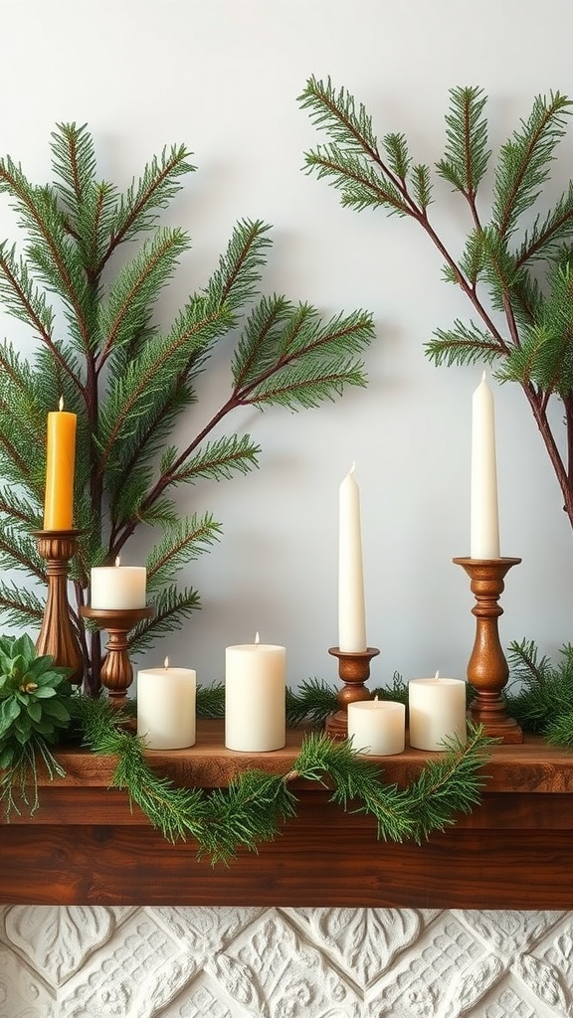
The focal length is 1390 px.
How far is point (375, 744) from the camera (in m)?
1.574
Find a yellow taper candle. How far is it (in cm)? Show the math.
Location: (59, 470)
Endpoints: (57, 529), (62, 399)
Apparent span = sqrt((62 - 57)**2 + (529 - 399)**2) = 130 px
Physical span ~ 15.5 cm
Depth = focal length * physical span / apparent span = 1390 * 15.5 / 130 = 165.7 cm
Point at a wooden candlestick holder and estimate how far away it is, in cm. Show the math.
Location: (488, 647)
Endpoints: (484, 560), (496, 737)
Apparent span = sqrt((496 - 484)**2 + (737 - 560)**2) = 177 px
Physical span ~ 21.2 cm
Depth = focal length * physical span / apparent span = 1390 * 21.2 / 177 = 166.5 cm
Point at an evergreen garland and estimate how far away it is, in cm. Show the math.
Location: (274, 794)
Endpoints: (114, 778), (478, 797)
Apparent span = sqrt((478 - 114)**2 + (797 - 778)**2) = 364 px
Physical span ~ 40.2 cm
Depth = focal length * physical span / apparent span = 1390 * 40.2 / 364 = 153.5 cm
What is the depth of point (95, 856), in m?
1.648
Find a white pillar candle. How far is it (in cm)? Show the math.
Location: (351, 569)
Endpoints: (353, 463), (353, 650)
Apparent span = 650 - 463 = 187 px
Physical span ~ 22.4 cm
Depth = focal length * physical span / apparent span = 1390 * 22.4 / 187 = 166.5 cm
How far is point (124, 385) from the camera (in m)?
1.744
